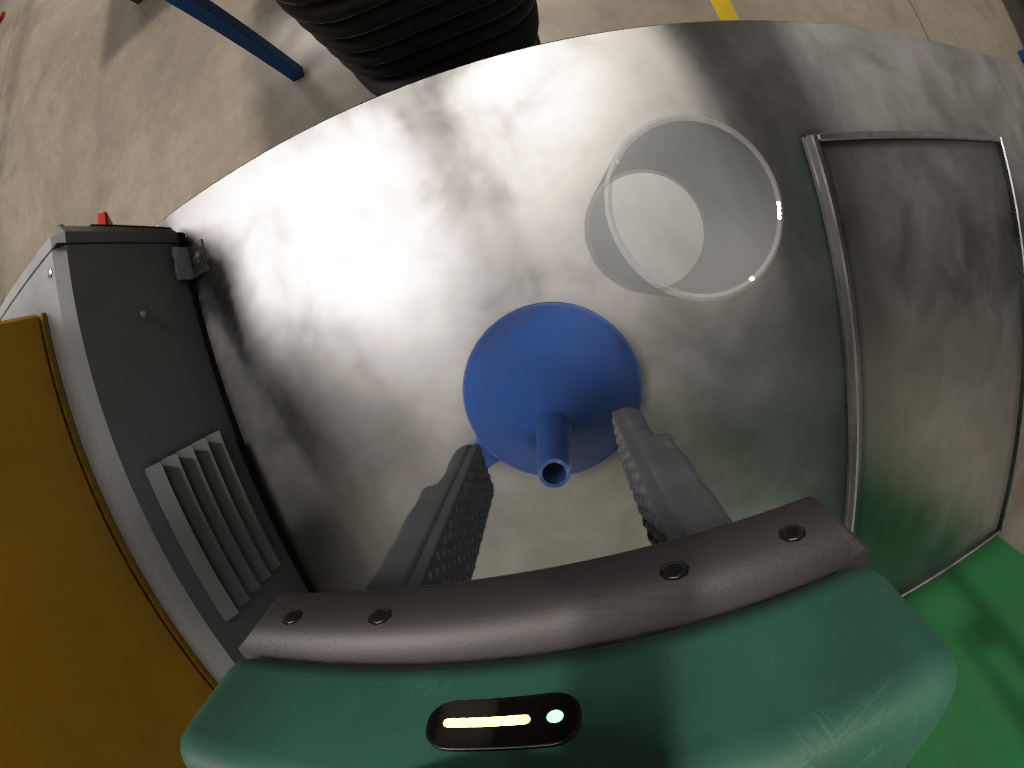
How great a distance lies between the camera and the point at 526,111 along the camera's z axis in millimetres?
241

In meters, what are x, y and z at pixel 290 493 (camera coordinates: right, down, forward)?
(-0.182, 0.090, 0.320)

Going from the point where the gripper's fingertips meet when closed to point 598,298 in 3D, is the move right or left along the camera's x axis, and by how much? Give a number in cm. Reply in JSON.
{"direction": "right", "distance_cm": 3.7}

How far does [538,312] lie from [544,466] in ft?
0.402

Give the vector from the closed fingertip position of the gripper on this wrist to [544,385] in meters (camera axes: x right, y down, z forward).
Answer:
(0.000, -0.028, 0.039)

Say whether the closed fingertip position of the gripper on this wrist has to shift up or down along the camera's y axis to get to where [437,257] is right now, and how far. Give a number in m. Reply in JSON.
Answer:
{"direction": "up", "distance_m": 0.110}

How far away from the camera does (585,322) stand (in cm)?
25.5

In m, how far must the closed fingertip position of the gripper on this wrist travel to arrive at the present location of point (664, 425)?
0.131

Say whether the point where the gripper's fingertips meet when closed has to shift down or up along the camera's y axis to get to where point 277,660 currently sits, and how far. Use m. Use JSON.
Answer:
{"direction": "down", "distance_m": 0.021}

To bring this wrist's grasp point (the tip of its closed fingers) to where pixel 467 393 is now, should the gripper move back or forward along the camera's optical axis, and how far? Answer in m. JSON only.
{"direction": "forward", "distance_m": 0.094}

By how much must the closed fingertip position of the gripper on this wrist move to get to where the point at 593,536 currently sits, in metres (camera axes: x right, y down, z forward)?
(0.043, 0.083, 0.122)

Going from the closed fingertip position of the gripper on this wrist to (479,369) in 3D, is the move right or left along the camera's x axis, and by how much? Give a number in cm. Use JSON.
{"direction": "left", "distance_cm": 3.6}

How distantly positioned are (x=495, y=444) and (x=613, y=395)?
0.080 m

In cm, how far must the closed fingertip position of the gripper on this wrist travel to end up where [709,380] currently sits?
14.9

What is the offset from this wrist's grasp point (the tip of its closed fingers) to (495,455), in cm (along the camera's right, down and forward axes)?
(-2.7, 1.8, 10.5)

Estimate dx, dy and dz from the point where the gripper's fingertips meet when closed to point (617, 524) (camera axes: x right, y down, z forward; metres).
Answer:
(0.060, 0.073, 0.118)

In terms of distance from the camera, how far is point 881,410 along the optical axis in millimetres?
257

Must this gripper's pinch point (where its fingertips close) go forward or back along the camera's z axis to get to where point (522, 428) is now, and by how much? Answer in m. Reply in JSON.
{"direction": "forward", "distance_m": 0.042}

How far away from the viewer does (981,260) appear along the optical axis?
21.5cm
